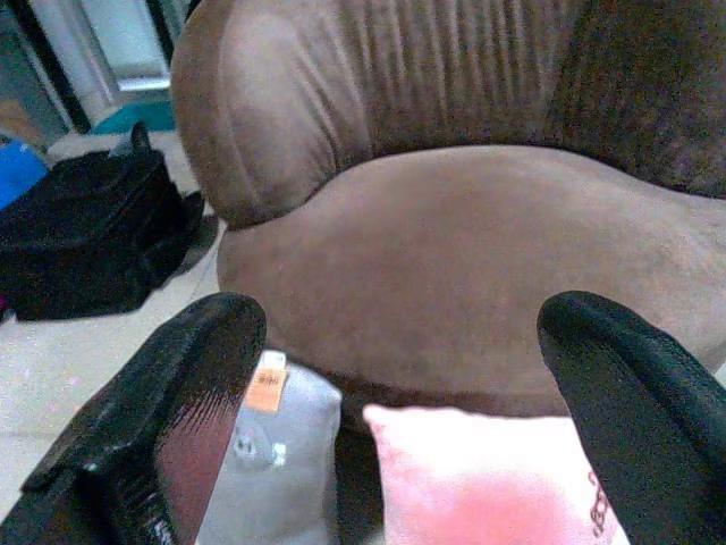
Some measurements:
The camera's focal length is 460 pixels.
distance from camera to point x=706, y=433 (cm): 5.9
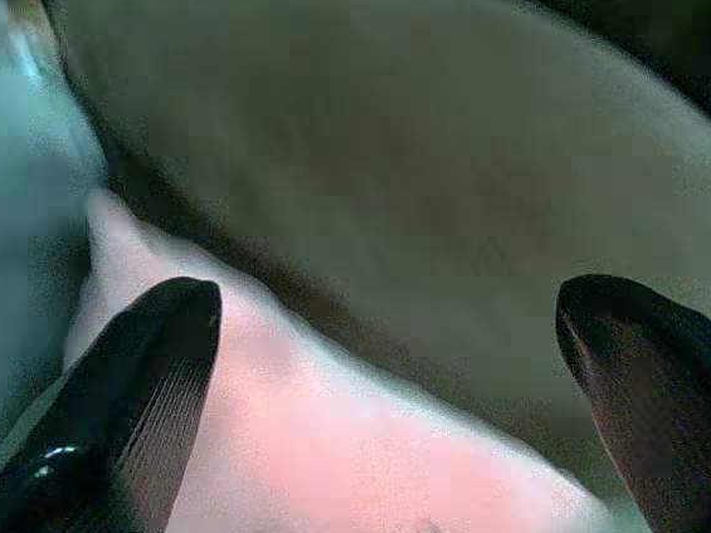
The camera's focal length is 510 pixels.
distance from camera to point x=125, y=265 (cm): 24.9
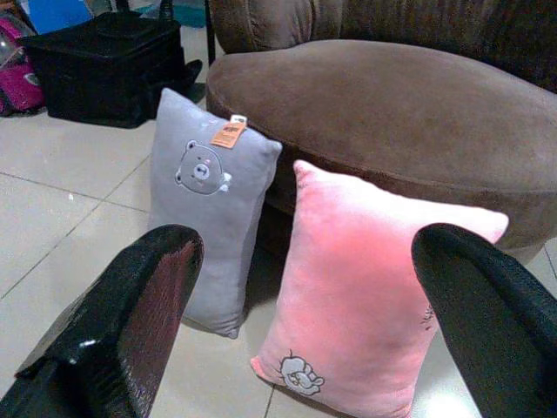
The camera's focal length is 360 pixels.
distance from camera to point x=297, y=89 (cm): 59.2
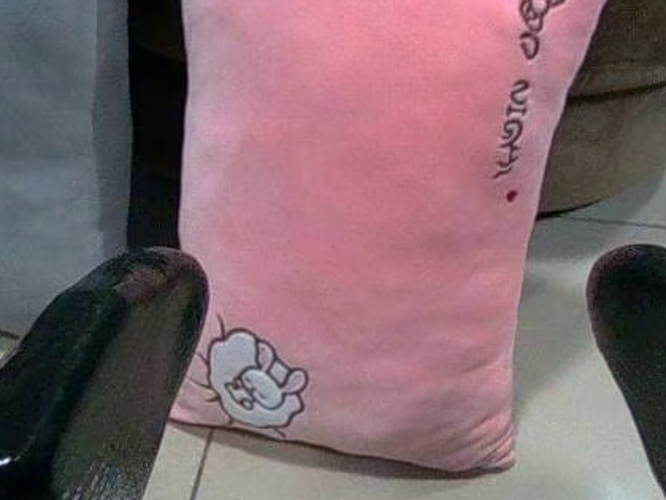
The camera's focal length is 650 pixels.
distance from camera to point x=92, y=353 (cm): 6.8
